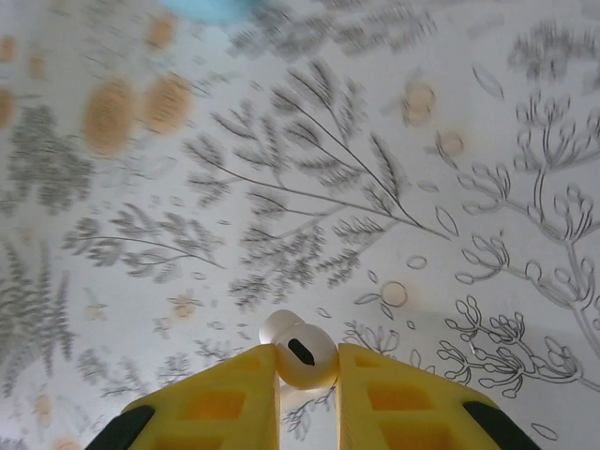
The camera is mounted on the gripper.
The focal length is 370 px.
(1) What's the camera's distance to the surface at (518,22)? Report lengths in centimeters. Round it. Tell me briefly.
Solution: Roughly 12 centimetres from the viewpoint.
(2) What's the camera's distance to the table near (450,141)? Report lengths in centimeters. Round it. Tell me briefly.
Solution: Roughly 12 centimetres from the viewpoint.
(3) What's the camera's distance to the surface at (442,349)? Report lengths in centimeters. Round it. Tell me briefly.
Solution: Roughly 12 centimetres from the viewpoint.
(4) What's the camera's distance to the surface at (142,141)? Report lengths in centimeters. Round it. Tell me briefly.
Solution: Roughly 18 centimetres from the viewpoint.
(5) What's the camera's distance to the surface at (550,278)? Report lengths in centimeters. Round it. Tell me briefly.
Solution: Roughly 11 centimetres from the viewpoint.
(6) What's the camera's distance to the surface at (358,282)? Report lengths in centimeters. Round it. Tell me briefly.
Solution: Roughly 13 centimetres from the viewpoint.
